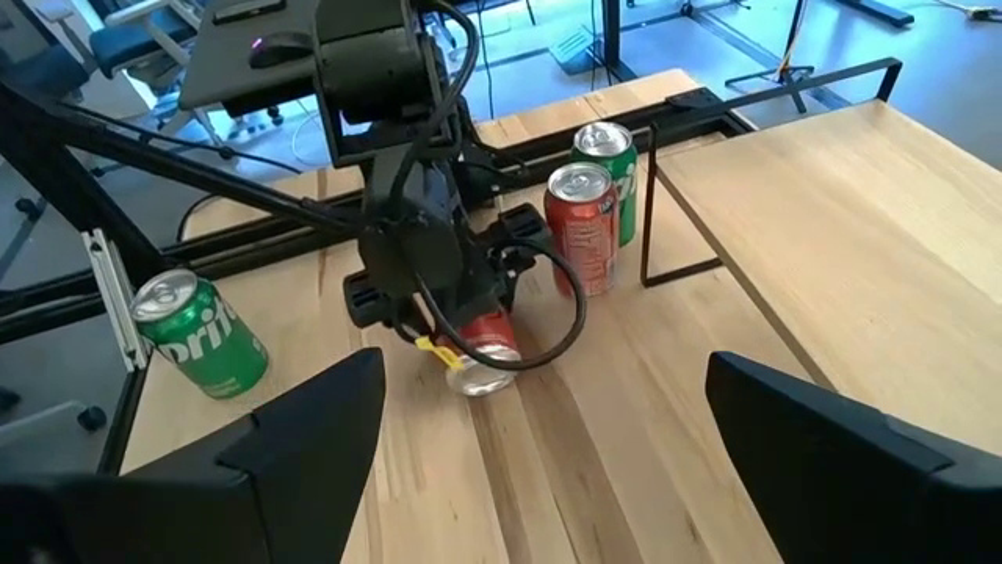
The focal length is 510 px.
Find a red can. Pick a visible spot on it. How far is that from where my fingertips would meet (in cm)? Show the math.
Where the fingertips would meet: at (560, 368), depth: about 10.9 cm
Red can: at (583, 201), depth: about 42.1 cm
Ahead = object depth - fingertip depth = 42.1 - 10.9 = 31.2 cm
Right of the fingertips: about 4.9 cm
Down from the fingertips: about -8.5 cm
Total distance = sqrt(ahead^2 + right^2 + down^2) = sqrt(31.2^2 + 4.9^2 + (-8.5)^2) = 32.7 cm
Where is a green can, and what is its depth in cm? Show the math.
Pixel: (190, 323)
Edges: (148, 282), (252, 386)
Apparent size = sqrt((252 - 148)^2 + (386 - 282)^2) = 147 px
True size: about 12.8 cm
Distance from the camera = focal length * true size / apparent size = 510 * 12.8 / 147 = 44.4 cm
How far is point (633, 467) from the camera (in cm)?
38.6
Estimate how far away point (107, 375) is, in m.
1.632
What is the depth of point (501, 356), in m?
0.397
